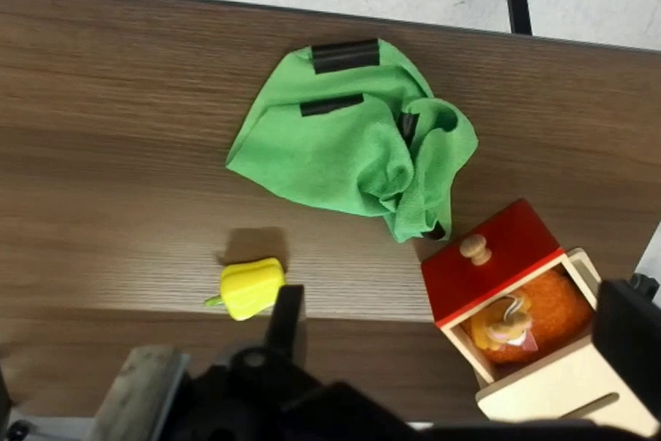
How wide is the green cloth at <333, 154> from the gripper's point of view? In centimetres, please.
My estimate is 16.8 cm.
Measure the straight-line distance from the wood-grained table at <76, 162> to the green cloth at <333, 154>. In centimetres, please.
That's roughly 21.1 cm.
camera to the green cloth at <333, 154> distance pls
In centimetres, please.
It's about 43.1 cm away.
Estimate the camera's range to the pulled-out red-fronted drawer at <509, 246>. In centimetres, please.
Estimated at 45.1 cm.
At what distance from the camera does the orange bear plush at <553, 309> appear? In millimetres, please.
Close to 464 mm.
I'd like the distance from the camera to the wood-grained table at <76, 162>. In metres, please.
Somewhere near 0.440 m.
